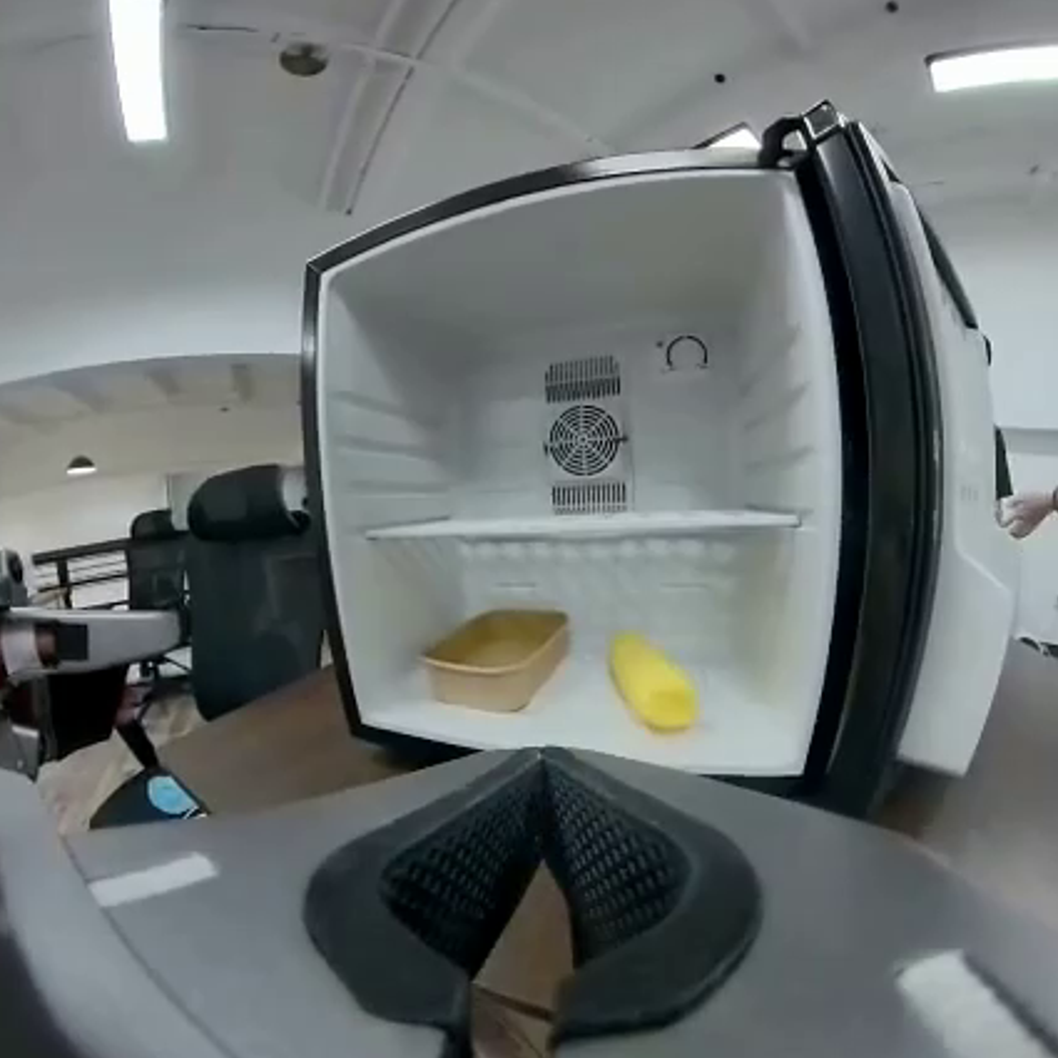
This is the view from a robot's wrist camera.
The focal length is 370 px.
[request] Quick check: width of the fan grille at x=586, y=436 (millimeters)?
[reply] around 83 millimeters
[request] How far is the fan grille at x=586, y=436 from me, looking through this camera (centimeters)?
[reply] around 43.3 centimeters
